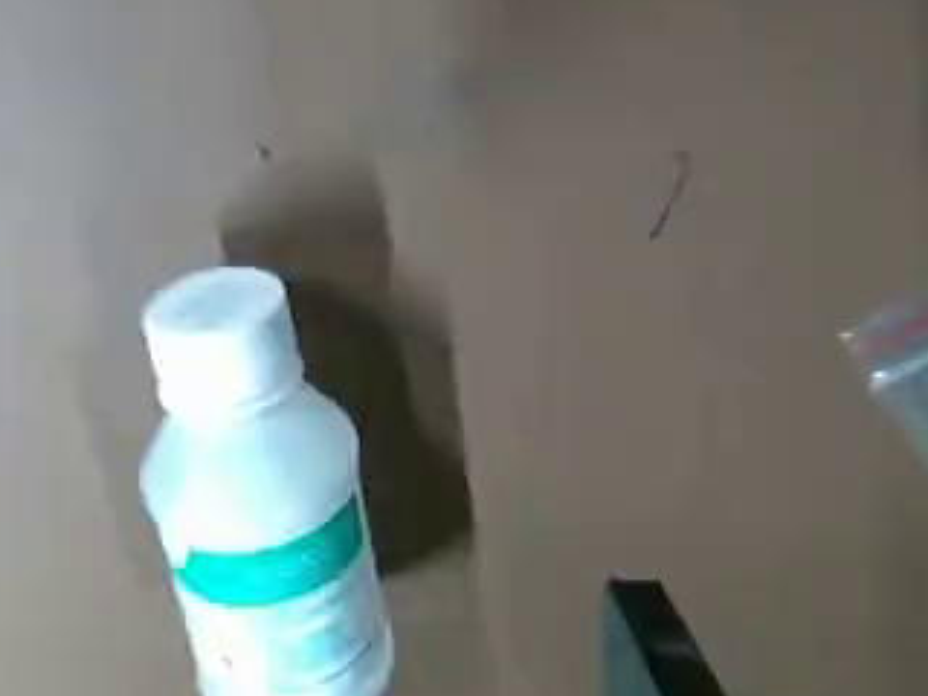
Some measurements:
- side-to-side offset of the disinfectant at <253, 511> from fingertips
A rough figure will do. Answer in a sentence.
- In the left-right direction, the disinfectant at <253, 511> is displaced from the claw by 1cm left.
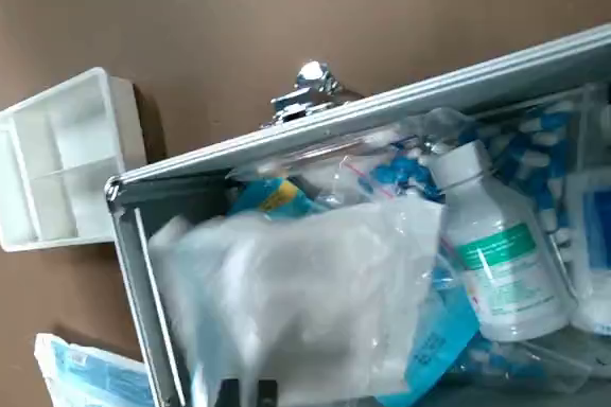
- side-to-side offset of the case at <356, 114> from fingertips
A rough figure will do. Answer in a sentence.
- In the left-right direction, the case at <356, 114> is displaced from the claw by 4cm right.
